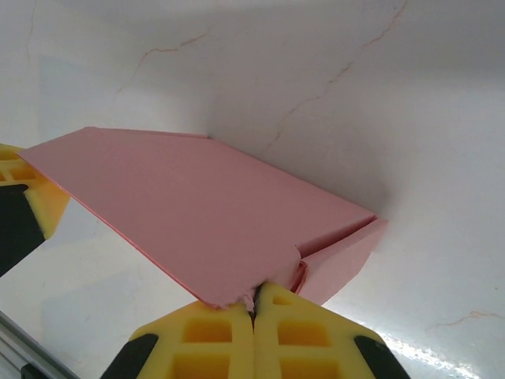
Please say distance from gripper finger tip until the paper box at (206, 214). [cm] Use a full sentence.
The separation between the fingertips and the paper box at (206, 214) measures 4.0 centimeters.
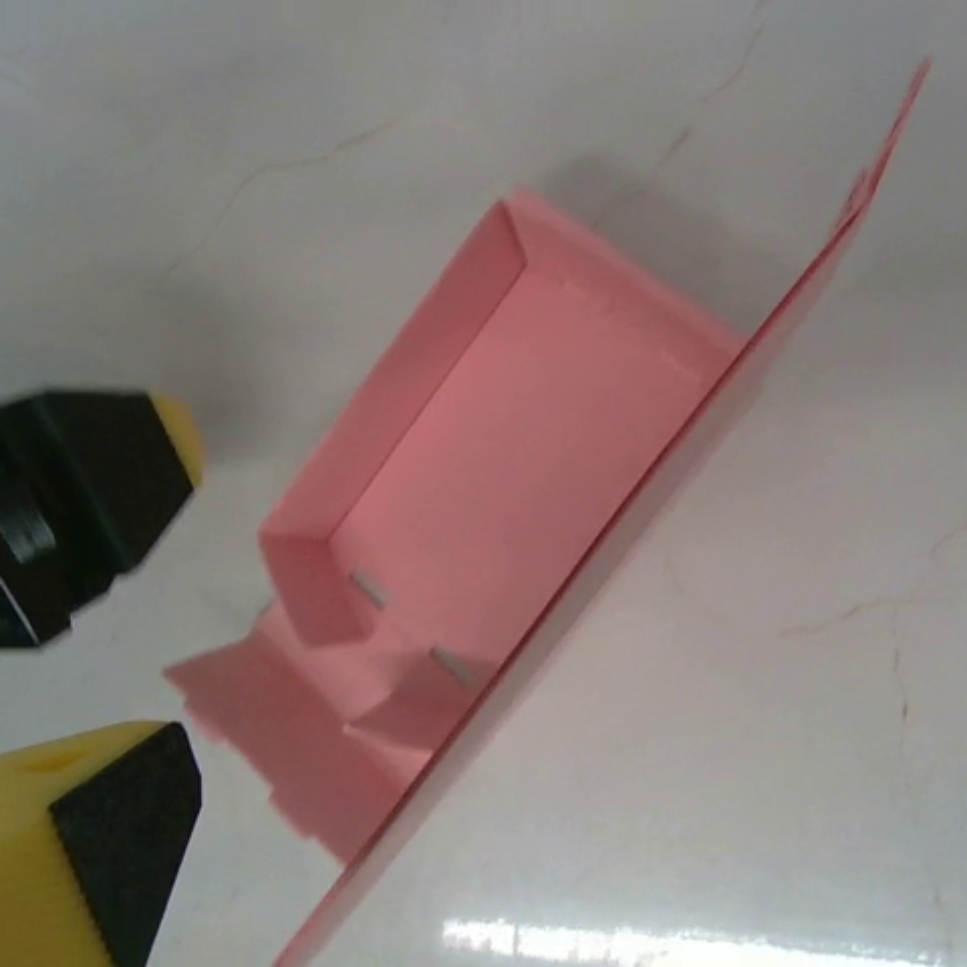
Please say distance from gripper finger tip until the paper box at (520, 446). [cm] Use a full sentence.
The separation between the fingertips and the paper box at (520, 446) measures 20.8 centimeters.
